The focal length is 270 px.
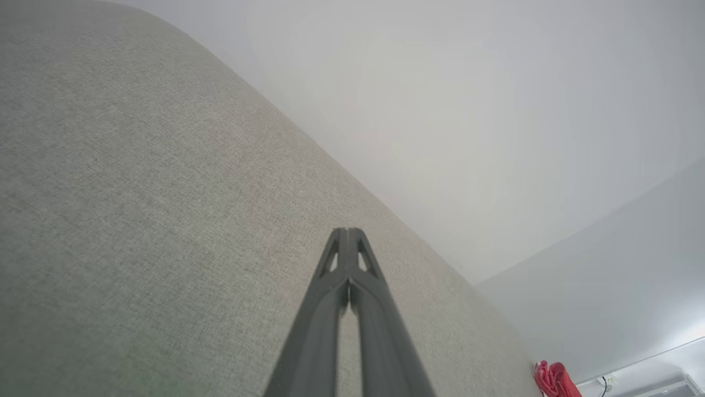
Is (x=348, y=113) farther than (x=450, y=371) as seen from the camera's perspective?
Yes

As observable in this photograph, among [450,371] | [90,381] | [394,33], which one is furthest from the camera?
[394,33]

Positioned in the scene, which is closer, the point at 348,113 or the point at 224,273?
the point at 224,273

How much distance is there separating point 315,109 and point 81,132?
0.463 m

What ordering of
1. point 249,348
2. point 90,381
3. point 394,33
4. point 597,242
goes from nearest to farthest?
point 90,381
point 249,348
point 394,33
point 597,242

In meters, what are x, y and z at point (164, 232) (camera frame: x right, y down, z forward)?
(-0.124, 0.027, 0.178)

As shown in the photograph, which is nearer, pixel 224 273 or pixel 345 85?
pixel 224 273

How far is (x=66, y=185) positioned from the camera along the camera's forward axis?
15.6cm

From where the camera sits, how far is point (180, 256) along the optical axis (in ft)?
0.577

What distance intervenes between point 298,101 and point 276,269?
0.472m

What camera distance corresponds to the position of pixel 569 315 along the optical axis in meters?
0.906

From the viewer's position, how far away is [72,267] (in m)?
0.137

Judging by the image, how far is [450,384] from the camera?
0.874 ft

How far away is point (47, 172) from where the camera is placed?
0.503 feet

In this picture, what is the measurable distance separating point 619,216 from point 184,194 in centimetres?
96.0

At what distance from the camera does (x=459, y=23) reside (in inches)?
19.20

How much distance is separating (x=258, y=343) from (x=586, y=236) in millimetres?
906

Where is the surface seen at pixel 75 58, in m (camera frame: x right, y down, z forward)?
(-0.236, -0.114, 0.218)

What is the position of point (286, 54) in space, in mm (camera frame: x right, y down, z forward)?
(-134, -282, 555)

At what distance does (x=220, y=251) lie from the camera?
0.642ft

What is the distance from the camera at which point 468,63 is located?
1.723 ft

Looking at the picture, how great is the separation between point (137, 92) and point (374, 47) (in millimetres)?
428

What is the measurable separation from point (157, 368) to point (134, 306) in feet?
0.117
